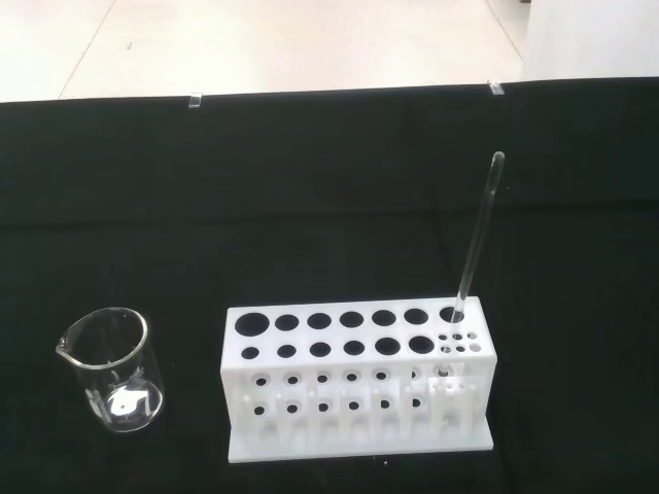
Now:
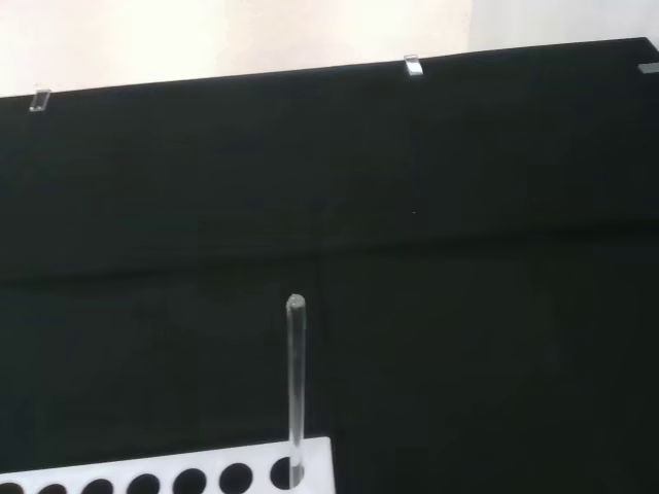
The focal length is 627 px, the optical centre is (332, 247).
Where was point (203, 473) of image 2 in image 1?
[391, 312]
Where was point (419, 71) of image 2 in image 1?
[501, 92]
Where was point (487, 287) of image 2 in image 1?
[572, 238]
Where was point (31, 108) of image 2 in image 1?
[189, 105]
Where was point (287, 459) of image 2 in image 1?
[451, 308]
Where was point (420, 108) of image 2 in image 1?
[505, 117]
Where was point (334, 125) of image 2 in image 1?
[436, 126]
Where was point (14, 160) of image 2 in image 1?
[184, 139]
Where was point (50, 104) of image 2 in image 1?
[203, 103]
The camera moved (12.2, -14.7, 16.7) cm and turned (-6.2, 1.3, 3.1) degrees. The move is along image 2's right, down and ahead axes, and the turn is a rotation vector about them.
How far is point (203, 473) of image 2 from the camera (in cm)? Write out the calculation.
Same point in image 1: (391, 312)
Lens distortion: small
With the camera's turn undone = (391, 312) rotated by (6.2, -1.3, -3.1) degrees = (378, 241)
Shift in y = 241 - 473 = -232 px
Pixels from centre = 241 - 247 = -6 px
Depth = (focal length * move down - pixels from centre * move ahead) / shift = (627 * (-14.7) - (-6) * 16.7) / (-232) = (-9216.9 - (-100.2)) / (-232) = -9116.7 / (-232) = 39.3 cm
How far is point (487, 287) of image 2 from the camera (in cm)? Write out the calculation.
Same point in image 1: (572, 238)
Lens distortion: small
With the camera's turn undone = (572, 238) rotated by (6.2, -1.3, -3.1) degrees = (555, 158)
Shift in y = 158 - 287 = -129 px
Pixels from centre = 158 - 247 = -89 px
Depth = (focal length * move down - pixels from centre * move ahead) / shift = (627 * (-14.7) - (-89) * 16.7) / (-129) = (-9216.9 - (-1486.3)) / (-129) = -7730.6 / (-129) = 59.9 cm
